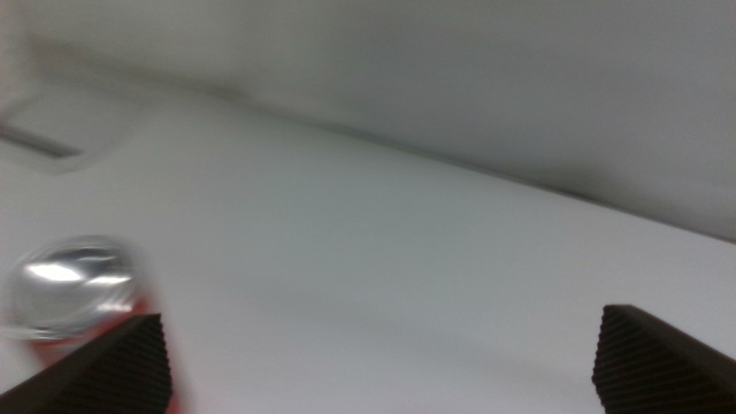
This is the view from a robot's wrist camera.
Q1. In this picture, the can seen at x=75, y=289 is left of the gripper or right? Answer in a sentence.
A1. The side of the gripper that the can seen at x=75, y=289 is on is the left.

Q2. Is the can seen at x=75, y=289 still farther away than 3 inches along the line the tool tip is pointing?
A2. yep

